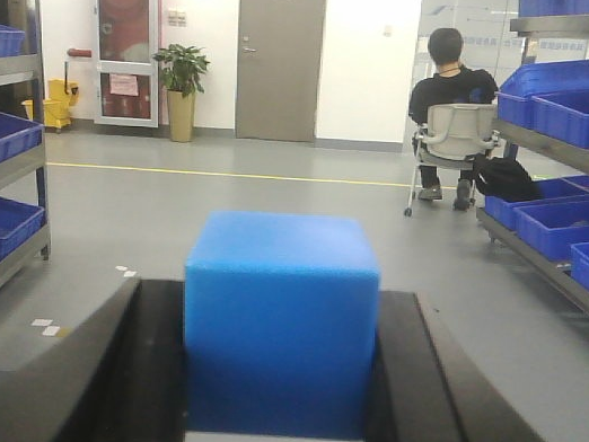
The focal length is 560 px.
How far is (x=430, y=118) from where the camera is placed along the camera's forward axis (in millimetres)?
3596

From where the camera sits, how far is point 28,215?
2493mm

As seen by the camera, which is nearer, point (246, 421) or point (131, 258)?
point (246, 421)

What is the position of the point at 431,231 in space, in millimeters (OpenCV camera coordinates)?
(844, 63, 3490)

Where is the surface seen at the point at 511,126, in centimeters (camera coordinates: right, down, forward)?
(110.8, -48.4, 291.2)

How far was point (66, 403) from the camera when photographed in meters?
0.072

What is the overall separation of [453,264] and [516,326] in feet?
2.092

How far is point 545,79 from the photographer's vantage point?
2.802 metres

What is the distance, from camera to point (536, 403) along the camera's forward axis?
1.906 m

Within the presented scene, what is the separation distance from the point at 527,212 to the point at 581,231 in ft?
1.067

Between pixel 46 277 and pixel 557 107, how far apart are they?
7.801 ft

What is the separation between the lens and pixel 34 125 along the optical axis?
2396 mm

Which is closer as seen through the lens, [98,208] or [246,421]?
[246,421]

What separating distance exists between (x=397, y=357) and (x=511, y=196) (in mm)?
3063

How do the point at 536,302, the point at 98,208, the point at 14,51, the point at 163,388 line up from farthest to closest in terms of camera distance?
1. the point at 98,208
2. the point at 536,302
3. the point at 14,51
4. the point at 163,388

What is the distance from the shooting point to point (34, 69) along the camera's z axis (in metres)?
2.376

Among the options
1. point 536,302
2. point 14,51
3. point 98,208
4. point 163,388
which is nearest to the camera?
point 163,388

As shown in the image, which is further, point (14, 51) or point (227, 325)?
point (14, 51)

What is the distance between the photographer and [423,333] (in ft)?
0.321

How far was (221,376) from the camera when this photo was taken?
9.5cm

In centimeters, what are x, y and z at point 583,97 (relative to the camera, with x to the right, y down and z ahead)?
(138.2, -59.4, 274.5)

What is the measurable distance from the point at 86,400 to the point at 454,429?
49 mm

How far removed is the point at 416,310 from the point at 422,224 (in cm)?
358.5
